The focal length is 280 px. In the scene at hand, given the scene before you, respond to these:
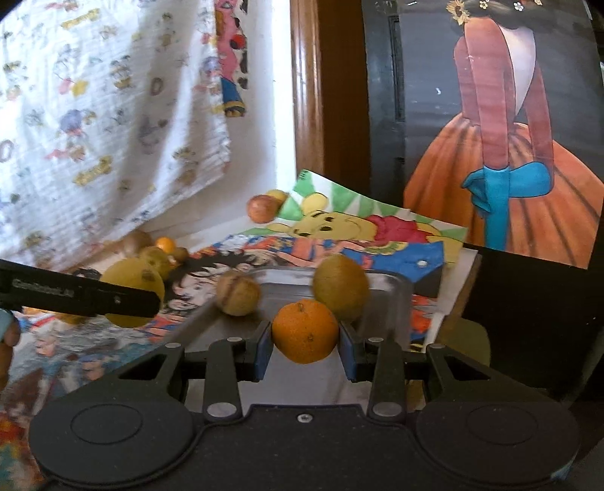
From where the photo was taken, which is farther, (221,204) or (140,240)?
(221,204)

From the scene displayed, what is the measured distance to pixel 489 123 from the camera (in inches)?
20.33

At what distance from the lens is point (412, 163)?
26.22 inches

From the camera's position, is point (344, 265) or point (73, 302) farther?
point (344, 265)

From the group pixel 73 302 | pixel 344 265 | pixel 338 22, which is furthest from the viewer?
pixel 338 22

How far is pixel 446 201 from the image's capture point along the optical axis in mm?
653

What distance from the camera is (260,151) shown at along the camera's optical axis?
2.012ft

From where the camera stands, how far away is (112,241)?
393mm

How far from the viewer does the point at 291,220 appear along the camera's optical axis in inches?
22.83

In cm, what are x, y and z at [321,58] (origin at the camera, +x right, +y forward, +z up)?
(3.7, 49.3, 43.1)

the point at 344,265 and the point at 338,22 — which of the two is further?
the point at 338,22

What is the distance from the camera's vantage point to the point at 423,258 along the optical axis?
0.991 ft

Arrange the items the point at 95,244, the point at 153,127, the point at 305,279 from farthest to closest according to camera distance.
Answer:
the point at 153,127 > the point at 95,244 > the point at 305,279

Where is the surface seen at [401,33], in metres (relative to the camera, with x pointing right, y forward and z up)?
(0.254, 0.528, 0.592)

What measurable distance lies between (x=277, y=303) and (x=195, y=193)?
0.320 meters

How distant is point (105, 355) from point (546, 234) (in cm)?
87.6

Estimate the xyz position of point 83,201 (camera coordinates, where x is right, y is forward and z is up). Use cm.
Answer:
(-33.7, 32.8, 8.9)

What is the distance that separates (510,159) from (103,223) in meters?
0.856

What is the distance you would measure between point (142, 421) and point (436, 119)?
757 mm

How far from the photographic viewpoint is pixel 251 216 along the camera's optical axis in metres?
0.567

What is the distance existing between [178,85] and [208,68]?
71 millimetres

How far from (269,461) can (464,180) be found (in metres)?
0.735

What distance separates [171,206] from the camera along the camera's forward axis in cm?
46.0
